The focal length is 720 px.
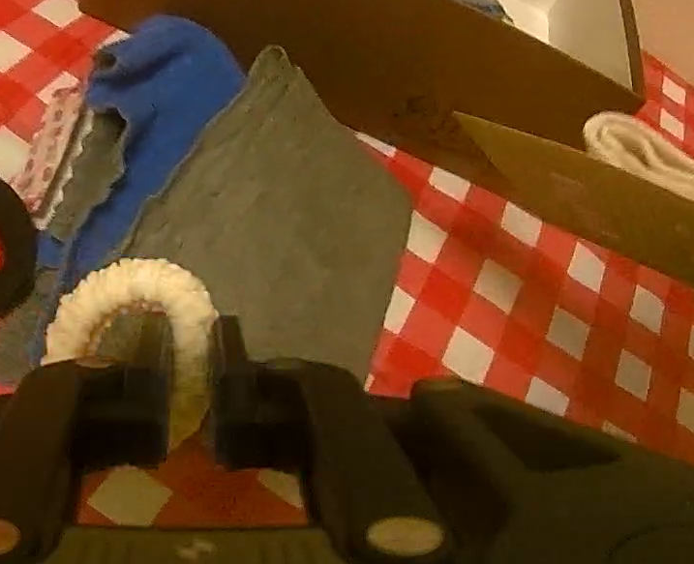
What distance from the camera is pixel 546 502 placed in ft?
0.231

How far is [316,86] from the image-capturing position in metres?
0.426

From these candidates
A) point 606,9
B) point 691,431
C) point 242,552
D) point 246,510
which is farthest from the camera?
point 606,9

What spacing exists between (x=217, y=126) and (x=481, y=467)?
28.5cm

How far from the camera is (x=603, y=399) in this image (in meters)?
0.416

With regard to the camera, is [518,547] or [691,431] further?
[691,431]

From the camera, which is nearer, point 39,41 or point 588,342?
point 39,41

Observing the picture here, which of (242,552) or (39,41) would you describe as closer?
(242,552)

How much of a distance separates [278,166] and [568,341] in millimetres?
211

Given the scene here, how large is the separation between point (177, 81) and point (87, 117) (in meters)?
0.056

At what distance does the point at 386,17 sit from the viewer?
375mm

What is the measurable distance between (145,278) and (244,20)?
1.000 feet

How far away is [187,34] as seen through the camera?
0.369 metres

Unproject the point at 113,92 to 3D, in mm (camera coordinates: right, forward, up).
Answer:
(-117, 340, 95)

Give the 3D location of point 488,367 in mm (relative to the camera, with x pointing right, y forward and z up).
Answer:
(80, 399, -49)

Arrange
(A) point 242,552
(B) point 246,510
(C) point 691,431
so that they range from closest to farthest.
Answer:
1. (A) point 242,552
2. (B) point 246,510
3. (C) point 691,431

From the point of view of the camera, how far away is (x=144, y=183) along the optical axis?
0.332 m

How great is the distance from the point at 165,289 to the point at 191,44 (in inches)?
10.89

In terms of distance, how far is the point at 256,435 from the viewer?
4.01 inches

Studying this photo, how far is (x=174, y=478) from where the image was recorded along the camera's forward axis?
1.008 ft

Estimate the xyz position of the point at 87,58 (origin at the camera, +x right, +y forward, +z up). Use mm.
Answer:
(-156, 400, 135)

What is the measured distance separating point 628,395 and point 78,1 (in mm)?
430

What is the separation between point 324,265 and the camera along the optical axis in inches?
14.06
